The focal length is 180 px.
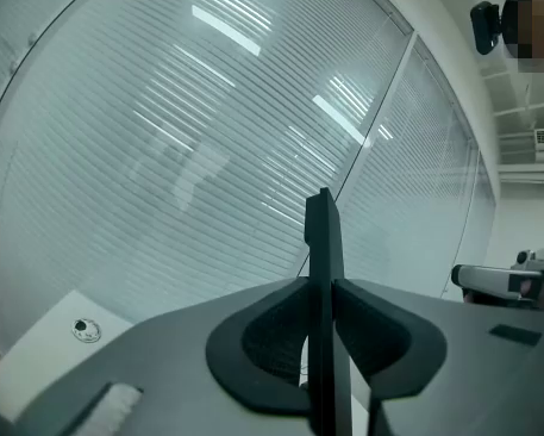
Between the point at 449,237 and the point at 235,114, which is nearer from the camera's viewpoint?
the point at 235,114

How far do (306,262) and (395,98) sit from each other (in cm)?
72.5

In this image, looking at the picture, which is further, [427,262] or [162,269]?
[427,262]

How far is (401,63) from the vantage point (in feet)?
1.487

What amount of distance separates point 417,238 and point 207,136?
88.5 centimetres

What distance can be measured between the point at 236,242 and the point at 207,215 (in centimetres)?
9.7

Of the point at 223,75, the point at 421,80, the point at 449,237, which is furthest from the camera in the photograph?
the point at 449,237

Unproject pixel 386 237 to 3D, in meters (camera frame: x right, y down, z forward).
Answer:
(0.423, 0.086, 0.589)

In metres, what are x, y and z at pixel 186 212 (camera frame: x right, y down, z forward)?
(-0.201, -0.009, 0.421)

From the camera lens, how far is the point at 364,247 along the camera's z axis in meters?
0.569

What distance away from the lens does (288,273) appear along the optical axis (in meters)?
0.517

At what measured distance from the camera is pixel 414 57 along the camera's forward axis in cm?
50.7

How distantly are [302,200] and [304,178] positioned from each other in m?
0.064

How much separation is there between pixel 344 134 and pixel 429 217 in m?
0.609

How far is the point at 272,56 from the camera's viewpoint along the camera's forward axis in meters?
0.388

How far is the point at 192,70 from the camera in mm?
351

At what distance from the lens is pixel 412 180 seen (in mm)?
590

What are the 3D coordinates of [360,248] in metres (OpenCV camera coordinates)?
(0.294, 0.111, 0.564)

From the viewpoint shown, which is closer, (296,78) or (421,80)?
(296,78)

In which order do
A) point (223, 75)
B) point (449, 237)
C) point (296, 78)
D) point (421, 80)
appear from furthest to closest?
1. point (449, 237)
2. point (421, 80)
3. point (296, 78)
4. point (223, 75)

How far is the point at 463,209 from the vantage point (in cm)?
75.2

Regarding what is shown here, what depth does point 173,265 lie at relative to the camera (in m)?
0.437

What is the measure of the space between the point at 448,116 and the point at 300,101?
3.259 feet
